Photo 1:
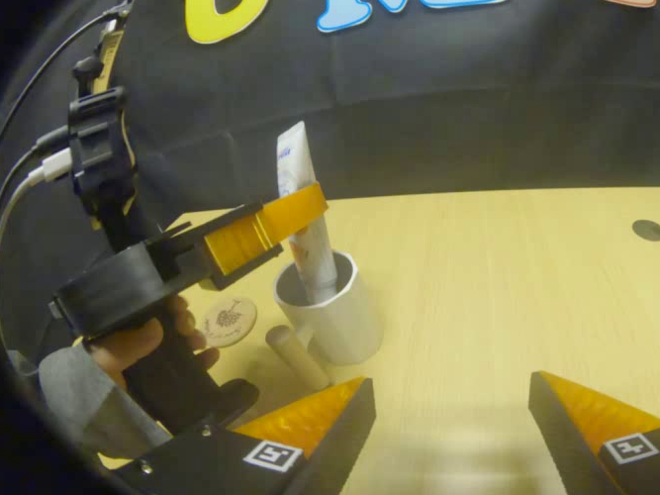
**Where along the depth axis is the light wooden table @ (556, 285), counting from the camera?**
The light wooden table @ (556, 285) lies at roughly 11.4 in from the camera.

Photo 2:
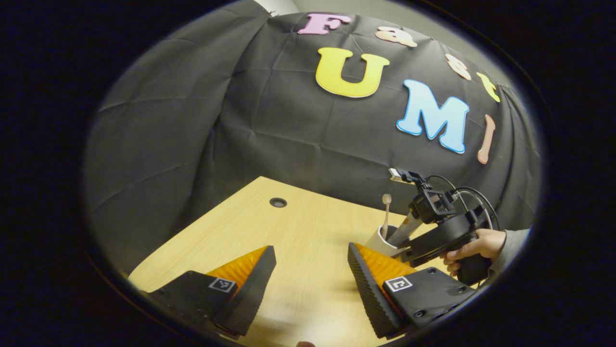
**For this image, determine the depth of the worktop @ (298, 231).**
From where the picture was taken, the worktop @ (298, 231) is about 16.9 in away.

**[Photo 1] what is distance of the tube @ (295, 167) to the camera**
In camera coordinates, the tube @ (295, 167) has a depth of 8.9 in.

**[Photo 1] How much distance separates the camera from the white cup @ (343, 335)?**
The depth at the white cup @ (343, 335) is 10.9 in.

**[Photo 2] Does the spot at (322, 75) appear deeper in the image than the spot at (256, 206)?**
Yes.

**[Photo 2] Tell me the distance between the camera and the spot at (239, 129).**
By my estimate, the spot at (239, 129) is 30.3 in from the camera.

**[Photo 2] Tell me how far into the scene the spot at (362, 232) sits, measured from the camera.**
Looking through the camera, the spot at (362, 232) is about 19.0 in away.

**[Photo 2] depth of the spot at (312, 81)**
Relative to the camera, the spot at (312, 81) sits at a depth of 25.5 in.

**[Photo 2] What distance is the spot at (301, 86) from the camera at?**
The spot at (301, 86) is at a depth of 26.1 in.

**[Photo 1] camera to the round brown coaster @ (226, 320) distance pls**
The camera's distance to the round brown coaster @ (226, 320) comes out to 16.4 in.

